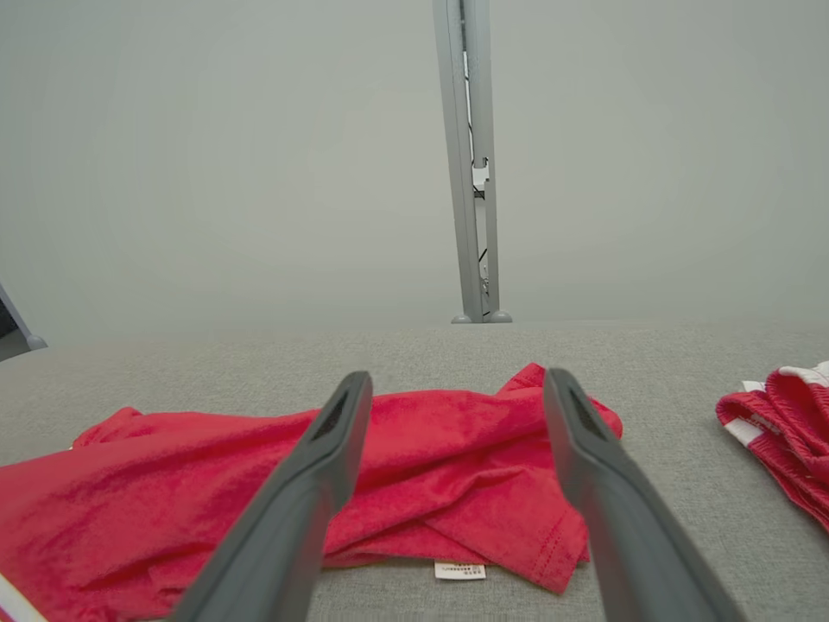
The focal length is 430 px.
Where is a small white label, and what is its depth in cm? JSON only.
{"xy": [446, 568], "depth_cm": 21.4}
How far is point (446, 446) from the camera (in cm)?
23.0
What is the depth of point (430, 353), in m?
0.41
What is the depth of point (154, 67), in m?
0.63
